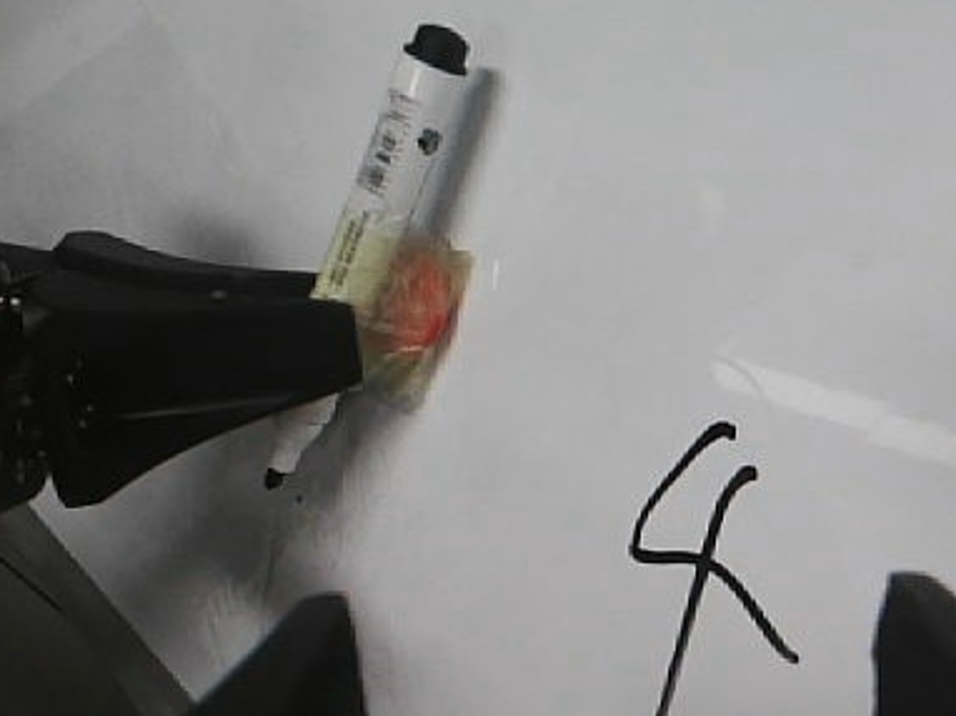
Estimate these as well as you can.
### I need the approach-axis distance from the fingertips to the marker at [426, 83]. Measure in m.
About 0.20 meters.

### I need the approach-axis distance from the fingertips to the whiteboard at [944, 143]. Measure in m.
About 0.11 meters.

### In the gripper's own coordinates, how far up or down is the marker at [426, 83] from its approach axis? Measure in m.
Up by 0.03 meters.

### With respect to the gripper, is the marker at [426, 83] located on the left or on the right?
Left.

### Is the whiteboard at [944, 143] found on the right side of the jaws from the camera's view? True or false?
True.

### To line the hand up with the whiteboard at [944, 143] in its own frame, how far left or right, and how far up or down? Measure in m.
Right by 0.06 meters, up by 0.03 meters.

